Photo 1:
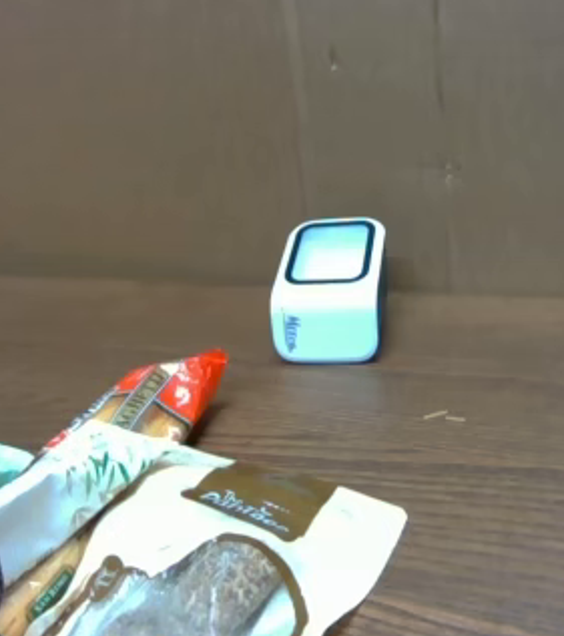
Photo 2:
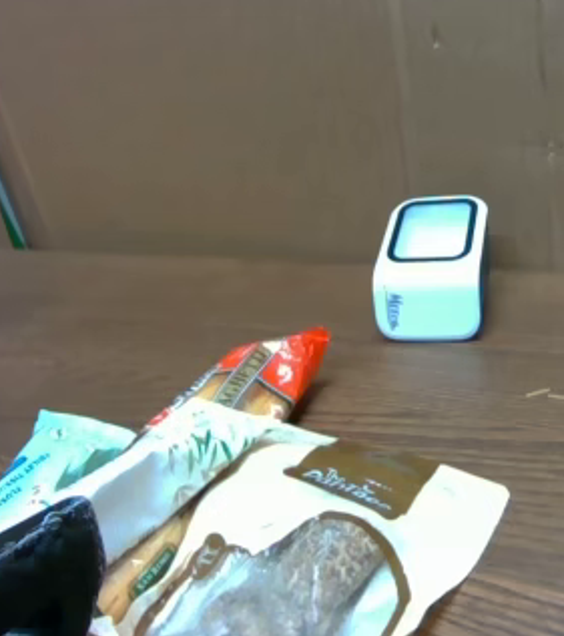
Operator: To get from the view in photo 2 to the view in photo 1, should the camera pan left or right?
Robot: Right.
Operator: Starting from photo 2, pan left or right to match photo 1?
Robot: Right.
